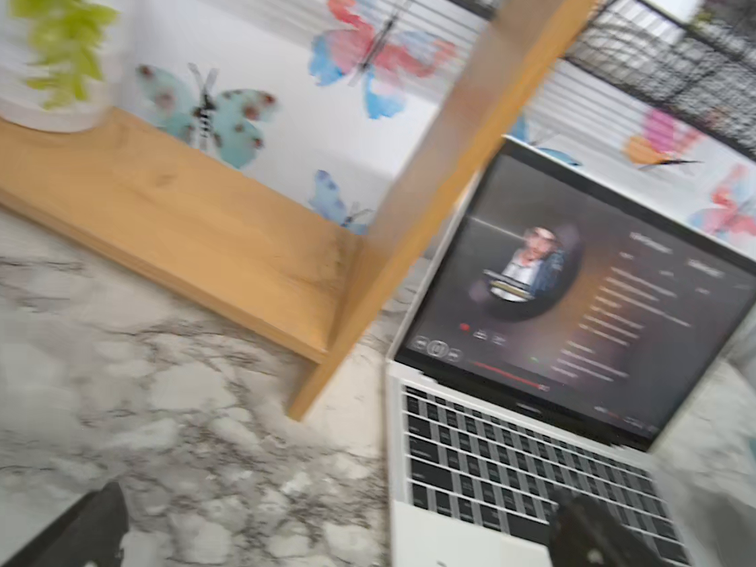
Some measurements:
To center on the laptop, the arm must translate right.
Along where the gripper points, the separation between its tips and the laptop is 11 inches.
